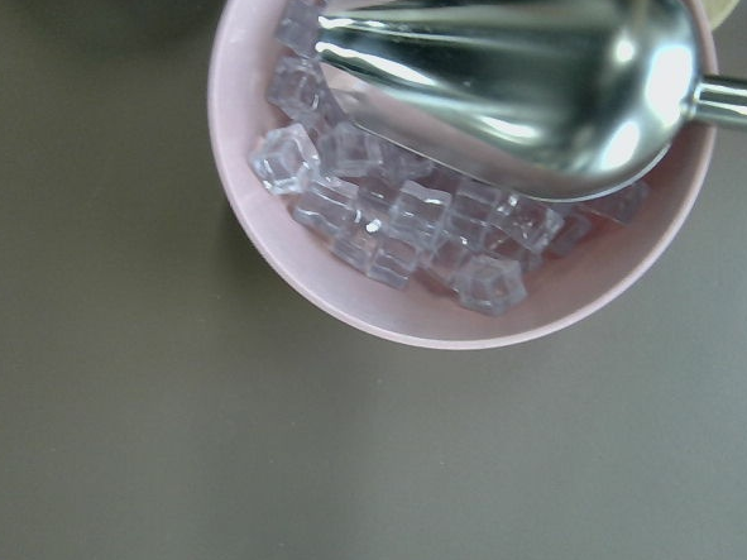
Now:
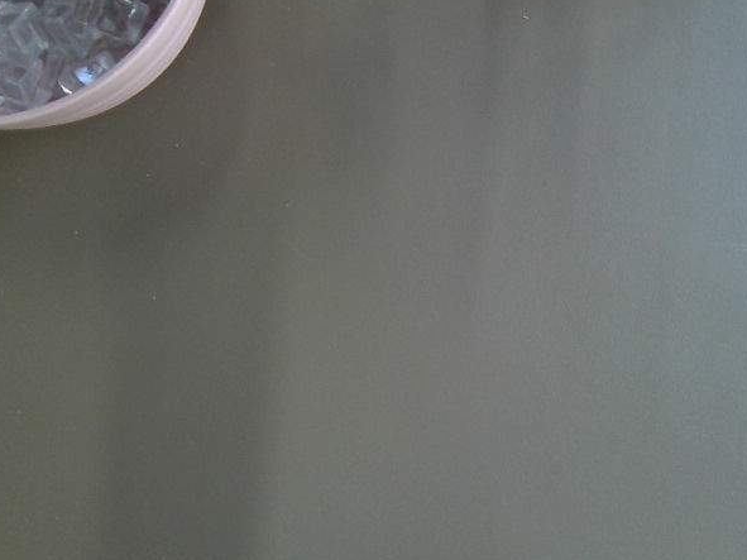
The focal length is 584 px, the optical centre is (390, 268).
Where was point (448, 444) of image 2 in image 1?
out of view
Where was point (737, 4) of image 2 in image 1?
out of view
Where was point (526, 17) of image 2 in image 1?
out of view
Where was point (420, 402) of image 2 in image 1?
out of view
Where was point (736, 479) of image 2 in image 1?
out of view
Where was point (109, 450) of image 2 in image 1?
out of view
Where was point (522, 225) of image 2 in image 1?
out of view
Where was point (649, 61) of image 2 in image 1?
out of view
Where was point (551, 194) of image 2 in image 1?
out of view
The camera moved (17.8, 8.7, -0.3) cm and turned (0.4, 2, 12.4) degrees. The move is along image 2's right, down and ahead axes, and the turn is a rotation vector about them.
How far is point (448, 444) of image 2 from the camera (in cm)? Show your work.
In image 1: out of view, so can't triangulate
Depth ≈ 33.4 cm
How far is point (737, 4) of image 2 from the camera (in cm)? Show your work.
In image 1: out of view, so can't triangulate
Depth ≈ 33.2 cm
